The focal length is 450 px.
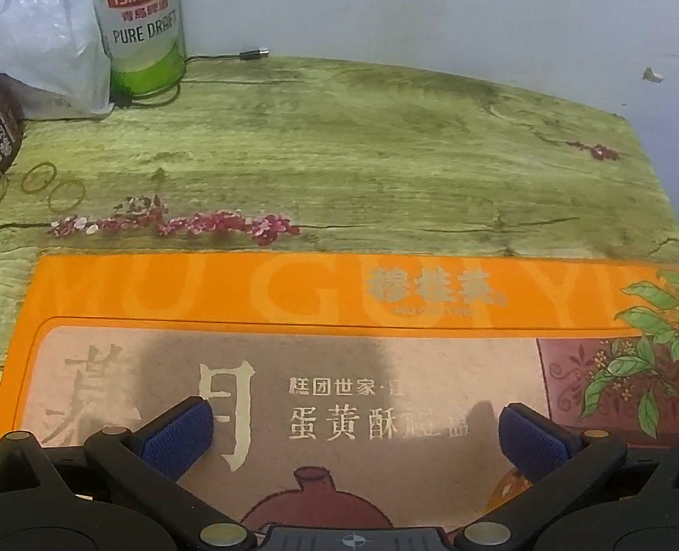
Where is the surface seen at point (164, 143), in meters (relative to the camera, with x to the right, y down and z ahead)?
(-0.131, -0.099, 0.305)

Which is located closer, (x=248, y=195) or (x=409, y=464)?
(x=409, y=464)

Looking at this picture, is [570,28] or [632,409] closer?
[632,409]

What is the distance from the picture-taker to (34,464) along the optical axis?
0.228 feet

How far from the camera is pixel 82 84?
0.272 meters

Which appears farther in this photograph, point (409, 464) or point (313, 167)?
point (313, 167)

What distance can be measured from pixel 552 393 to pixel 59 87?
36.6 cm

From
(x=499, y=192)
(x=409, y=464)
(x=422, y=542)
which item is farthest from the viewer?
(x=499, y=192)

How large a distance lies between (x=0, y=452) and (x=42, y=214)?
24.9cm

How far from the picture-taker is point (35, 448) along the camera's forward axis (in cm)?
7.6

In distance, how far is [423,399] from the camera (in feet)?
0.551

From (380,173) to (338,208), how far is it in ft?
0.151

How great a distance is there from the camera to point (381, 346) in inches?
7.03

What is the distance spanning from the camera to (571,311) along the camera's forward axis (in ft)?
0.652

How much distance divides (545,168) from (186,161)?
0.285 m

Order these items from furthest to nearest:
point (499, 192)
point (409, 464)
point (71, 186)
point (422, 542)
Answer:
point (499, 192) > point (71, 186) > point (409, 464) > point (422, 542)

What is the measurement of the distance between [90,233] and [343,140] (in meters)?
0.192

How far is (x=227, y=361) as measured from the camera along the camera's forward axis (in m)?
0.168

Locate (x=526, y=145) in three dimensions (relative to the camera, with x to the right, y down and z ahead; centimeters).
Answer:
(16.0, -11.4, 35.2)

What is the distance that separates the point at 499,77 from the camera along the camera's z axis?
0.387m

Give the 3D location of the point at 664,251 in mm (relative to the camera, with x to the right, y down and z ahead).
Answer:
(289, -26, 321)

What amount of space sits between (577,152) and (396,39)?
194mm

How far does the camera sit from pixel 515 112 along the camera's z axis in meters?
0.374
